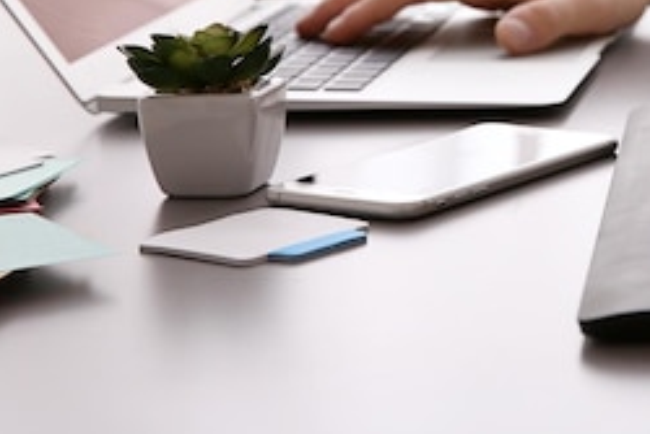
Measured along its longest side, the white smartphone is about 0.5 ft.
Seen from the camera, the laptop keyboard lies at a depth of 5.0 ft.
